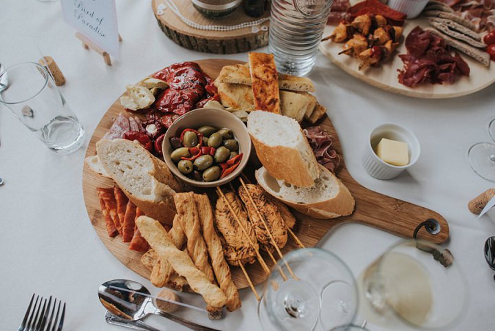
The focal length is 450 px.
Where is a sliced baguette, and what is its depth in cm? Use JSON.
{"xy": [311, 197], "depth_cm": 61.9}
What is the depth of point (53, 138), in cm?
72.3
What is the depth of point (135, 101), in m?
0.72
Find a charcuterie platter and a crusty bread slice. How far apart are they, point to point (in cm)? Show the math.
Charcuterie platter: pixel (302, 227), depth ≈ 63.8 cm
Crusty bread slice: pixel (245, 78), depth ≈ 69.2 cm
Offset across the image ≈ 23.7 cm
Depth offset = 69.2 - 63.8 = 5.4 cm
Distance = √(offset across the image² + depth offset²) = √(23.7² + 5.4²) = 24.3 cm
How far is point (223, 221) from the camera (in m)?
0.60
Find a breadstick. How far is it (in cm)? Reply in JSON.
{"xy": [216, 252], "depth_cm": 57.9}
